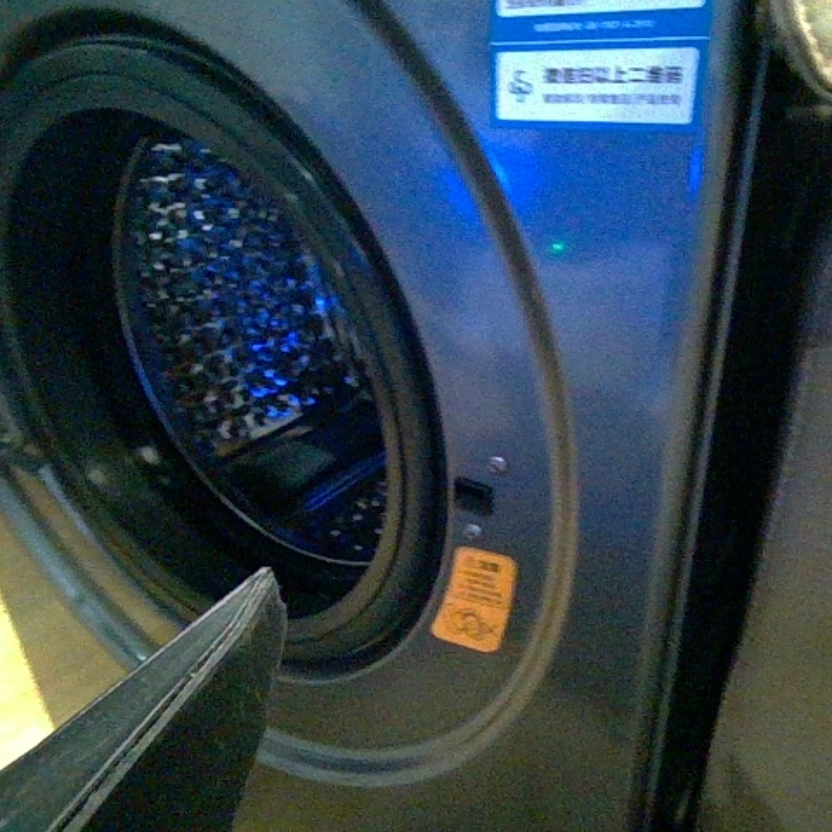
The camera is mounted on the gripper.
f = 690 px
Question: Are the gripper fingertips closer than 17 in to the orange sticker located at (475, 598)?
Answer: yes

